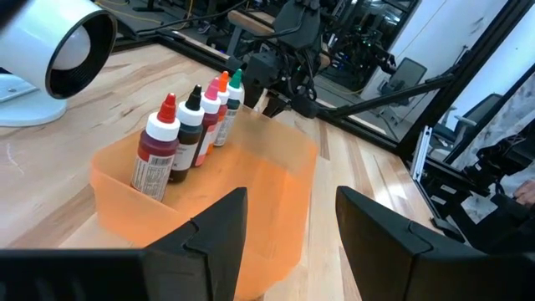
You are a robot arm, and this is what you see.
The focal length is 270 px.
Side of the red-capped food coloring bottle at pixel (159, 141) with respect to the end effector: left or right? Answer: Left.
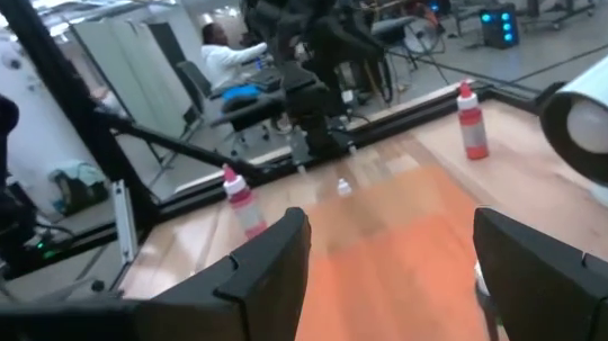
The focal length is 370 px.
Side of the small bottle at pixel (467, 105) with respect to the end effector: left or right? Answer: Right.
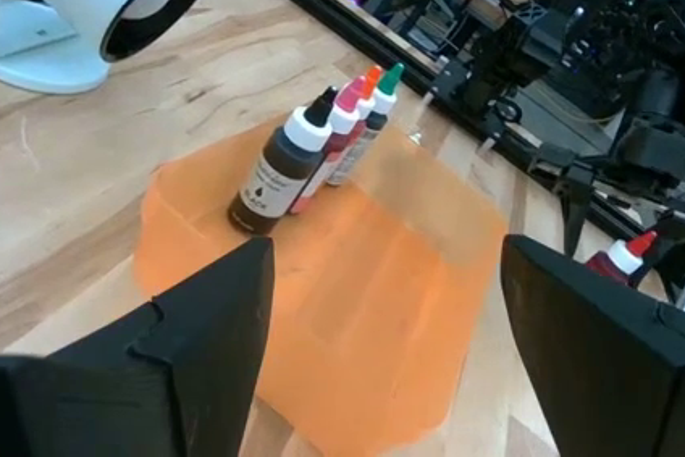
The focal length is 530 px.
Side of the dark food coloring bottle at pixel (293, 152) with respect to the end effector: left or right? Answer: Left.
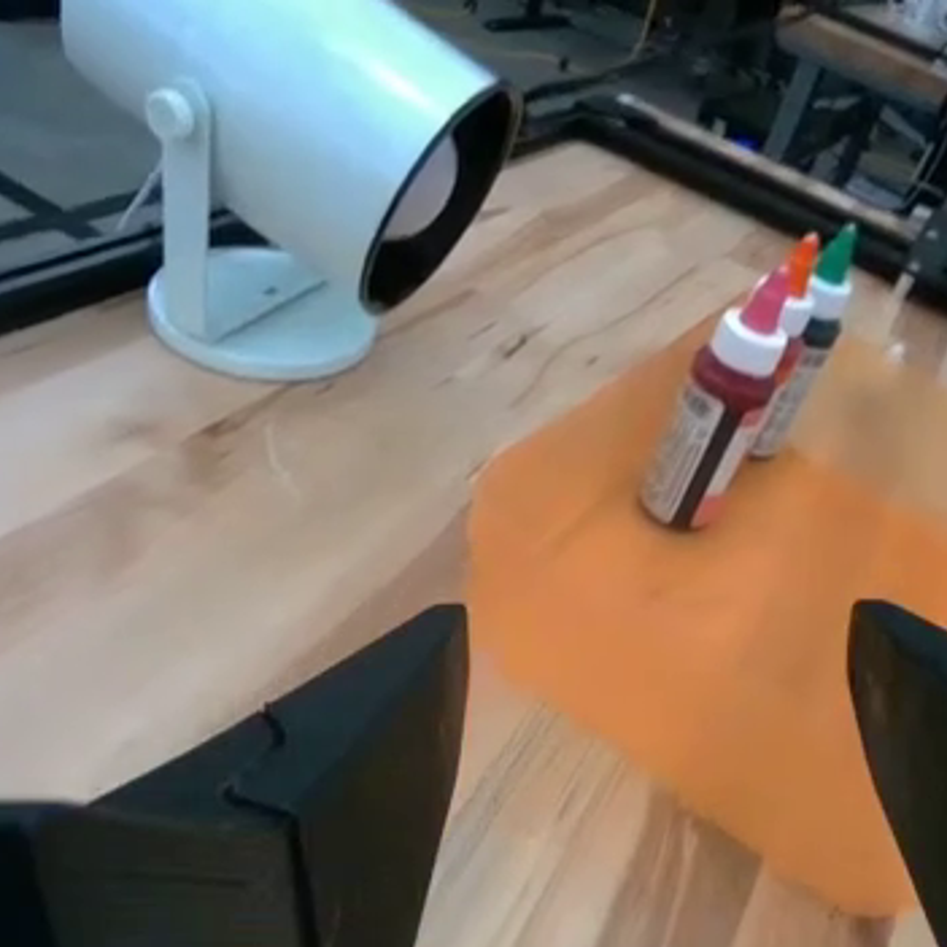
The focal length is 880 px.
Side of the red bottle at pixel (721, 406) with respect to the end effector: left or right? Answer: Right.
